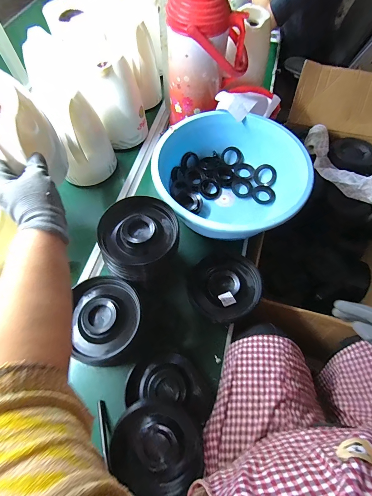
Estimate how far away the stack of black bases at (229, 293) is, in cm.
56.3
